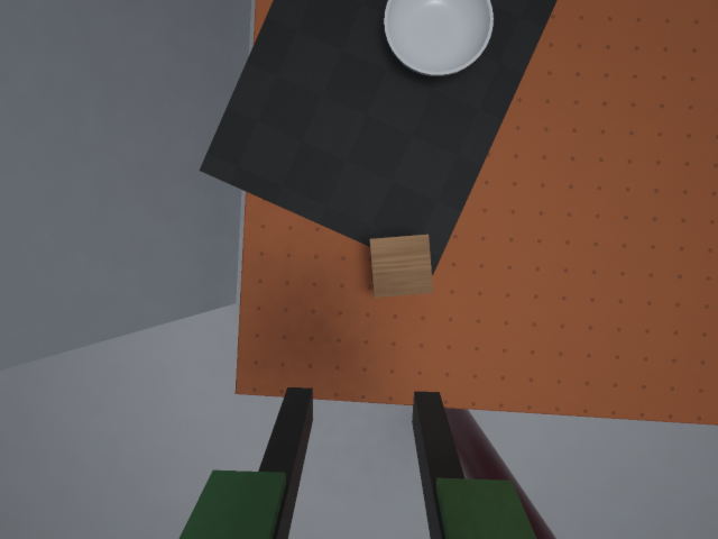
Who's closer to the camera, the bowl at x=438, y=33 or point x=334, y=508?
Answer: The bowl at x=438, y=33.
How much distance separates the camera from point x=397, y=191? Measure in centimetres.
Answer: About 41.1 cm.
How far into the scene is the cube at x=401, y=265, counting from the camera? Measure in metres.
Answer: About 0.358 m.
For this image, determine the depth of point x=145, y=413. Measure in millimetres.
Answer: About 1362 mm.
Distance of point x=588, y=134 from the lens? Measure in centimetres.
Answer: About 40.6 cm.
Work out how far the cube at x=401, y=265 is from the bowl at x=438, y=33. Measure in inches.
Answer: About 9.8 in.
